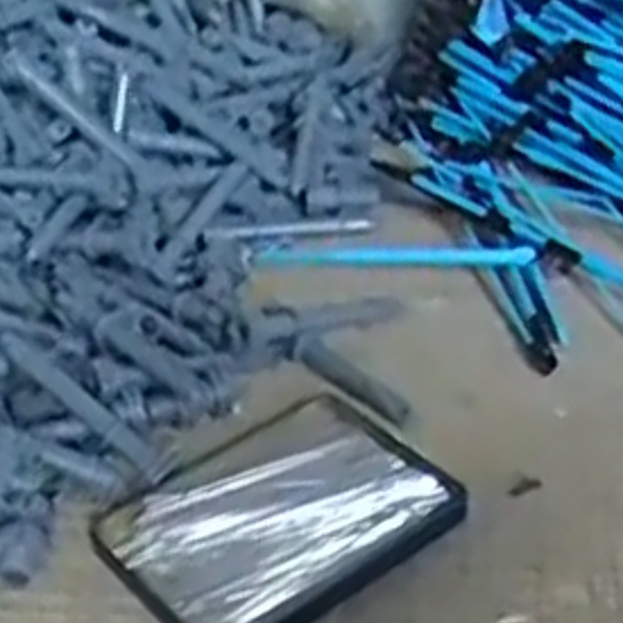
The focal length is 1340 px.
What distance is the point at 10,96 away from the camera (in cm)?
70.5

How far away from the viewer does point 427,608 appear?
1.644 feet

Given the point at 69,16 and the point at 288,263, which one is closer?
the point at 288,263

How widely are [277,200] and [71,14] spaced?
6.87 inches

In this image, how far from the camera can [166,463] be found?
0.557m

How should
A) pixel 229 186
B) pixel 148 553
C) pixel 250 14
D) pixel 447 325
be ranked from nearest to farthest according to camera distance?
pixel 148 553
pixel 447 325
pixel 229 186
pixel 250 14

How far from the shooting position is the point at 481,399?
59.8 cm

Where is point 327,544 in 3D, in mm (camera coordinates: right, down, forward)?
(6, 93, 530)

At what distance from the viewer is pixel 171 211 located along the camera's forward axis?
2.284ft

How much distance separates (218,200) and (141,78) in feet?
0.263

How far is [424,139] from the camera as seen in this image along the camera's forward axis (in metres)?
0.762

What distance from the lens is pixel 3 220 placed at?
650 millimetres

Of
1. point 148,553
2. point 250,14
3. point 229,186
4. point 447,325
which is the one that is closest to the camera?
point 148,553

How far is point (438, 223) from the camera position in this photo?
2.300ft

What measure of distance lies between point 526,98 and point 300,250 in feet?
0.480

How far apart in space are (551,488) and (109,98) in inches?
13.18

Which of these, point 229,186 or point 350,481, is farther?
point 229,186

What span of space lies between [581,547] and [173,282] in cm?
24.3

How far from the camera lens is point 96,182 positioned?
66.0 centimetres

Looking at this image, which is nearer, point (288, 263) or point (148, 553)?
point (148, 553)

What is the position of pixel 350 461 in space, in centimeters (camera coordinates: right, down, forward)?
(1.6, 6.3, 55.9)

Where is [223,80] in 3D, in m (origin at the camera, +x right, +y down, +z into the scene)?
(-0.050, -0.130, 0.771)

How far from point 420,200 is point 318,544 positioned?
0.778 ft
